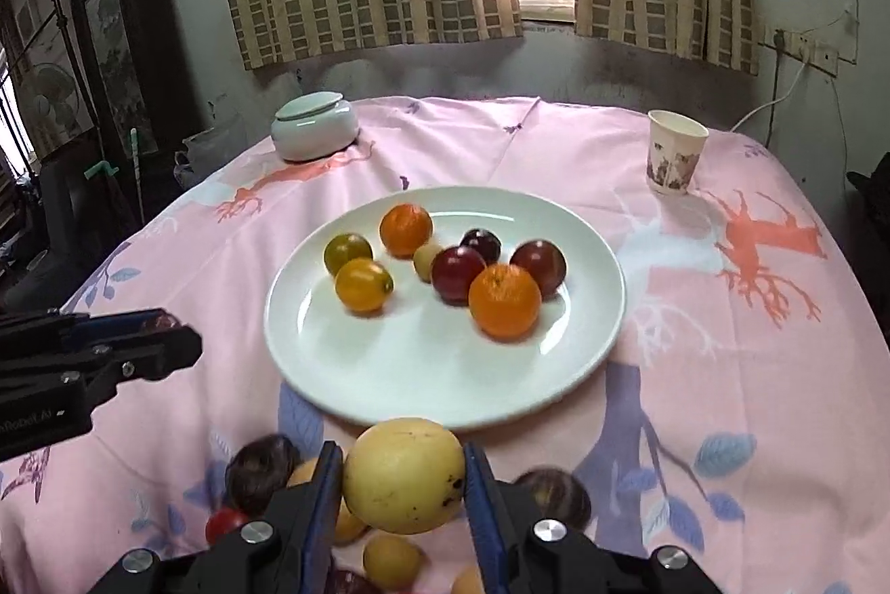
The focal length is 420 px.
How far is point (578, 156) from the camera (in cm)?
45.4
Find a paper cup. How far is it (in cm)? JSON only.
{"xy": [679, 138], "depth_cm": 31.8}
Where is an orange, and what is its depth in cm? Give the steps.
Pixel: (506, 298)
Edge pixels: (497, 338), (511, 265)
Span in the image = sqrt((511 - 497)^2 + (338 - 265)^2) = 74 px
Actual span: about 4.7 cm
Depth = focal length * actual span / span in the image = 420 * 4.7 / 74 = 26.7 cm
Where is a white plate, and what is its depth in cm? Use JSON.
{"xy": [419, 359], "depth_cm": 27.3}
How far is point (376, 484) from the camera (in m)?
0.111
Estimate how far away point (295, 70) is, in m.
1.177
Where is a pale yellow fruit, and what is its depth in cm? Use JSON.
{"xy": [404, 472], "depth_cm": 11.1}
